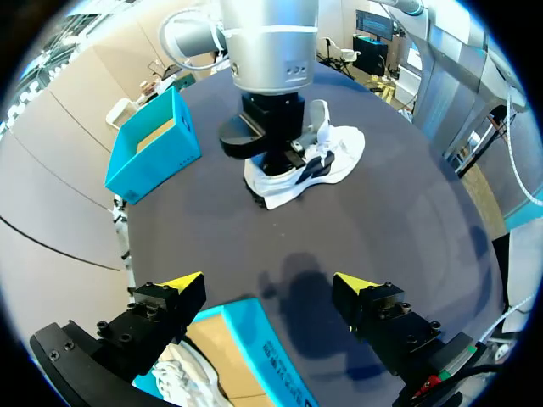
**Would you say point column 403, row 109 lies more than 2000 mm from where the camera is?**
nope

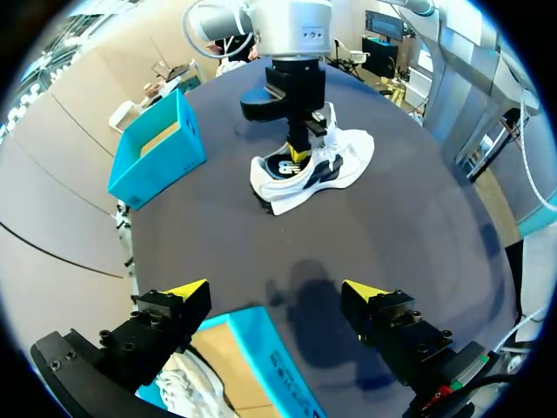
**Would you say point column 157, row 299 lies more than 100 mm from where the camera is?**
nope

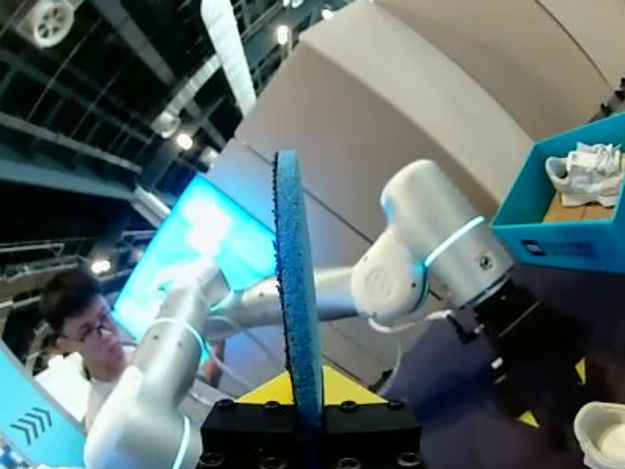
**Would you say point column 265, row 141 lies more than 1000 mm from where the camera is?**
yep

